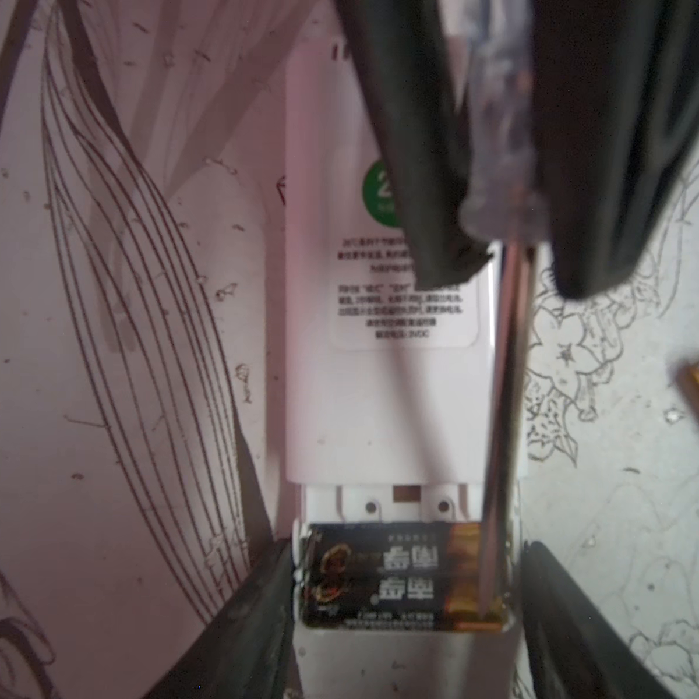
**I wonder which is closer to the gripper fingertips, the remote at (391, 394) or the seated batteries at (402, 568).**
The closer one is the seated batteries.

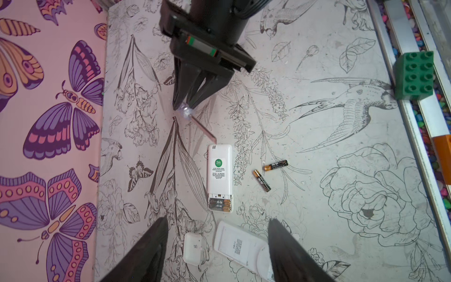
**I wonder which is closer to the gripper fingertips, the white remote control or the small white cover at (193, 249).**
The closer one is the white remote control.

